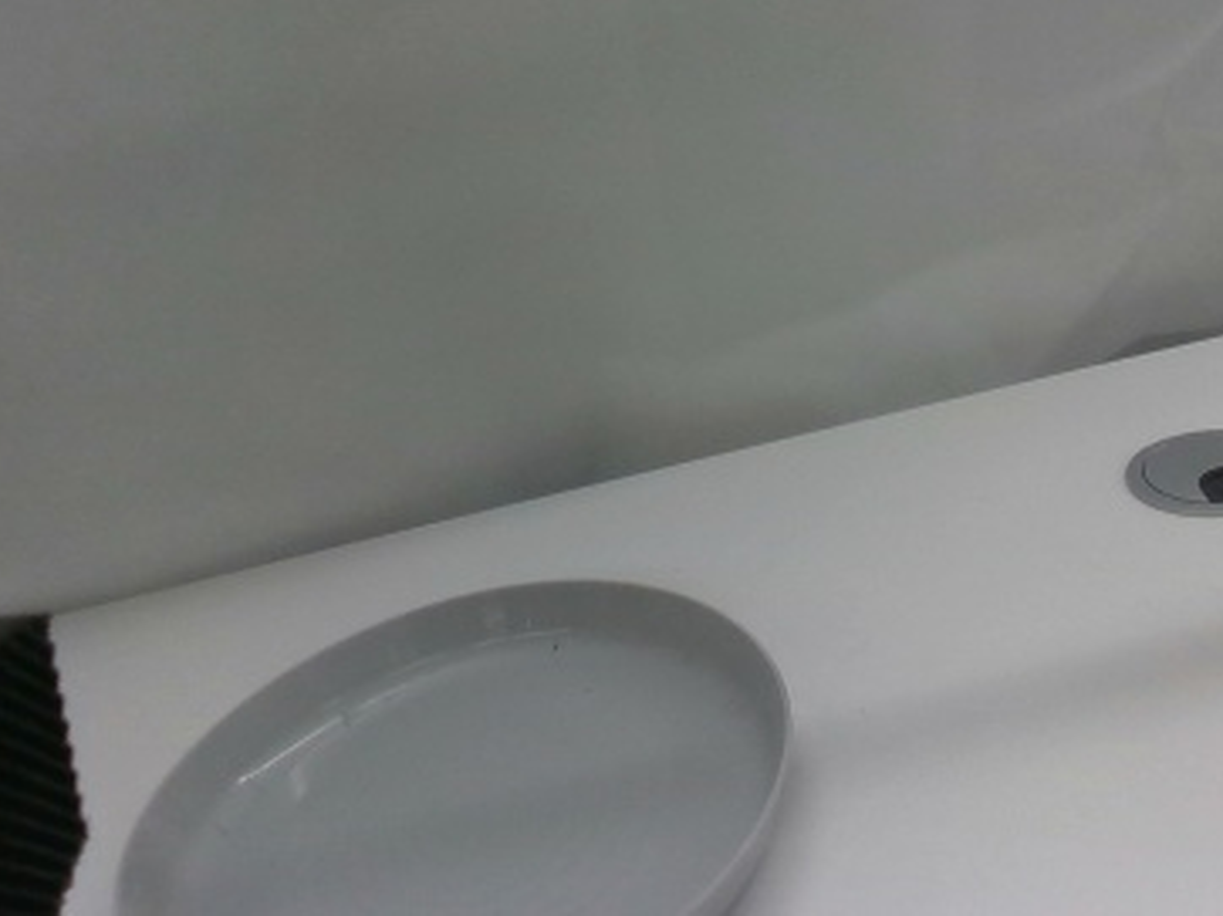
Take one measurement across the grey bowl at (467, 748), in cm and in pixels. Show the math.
Actual span ≈ 18.1 cm
Edge pixels: (194, 748), (785, 748)
Apparent span = 785 − 194 = 591 px
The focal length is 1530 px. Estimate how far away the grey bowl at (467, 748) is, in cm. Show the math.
Distance from the camera = focal length × actual span / apparent span = 1530 × 18.1 / 591 = 46.9 cm
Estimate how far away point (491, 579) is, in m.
0.57
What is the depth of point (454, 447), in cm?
62.5
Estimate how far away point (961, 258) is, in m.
0.64
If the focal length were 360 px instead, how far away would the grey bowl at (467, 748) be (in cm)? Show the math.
Distance from the camera = focal length × actual span / apparent span = 360 × 18.1 / 591 = 11.0 cm
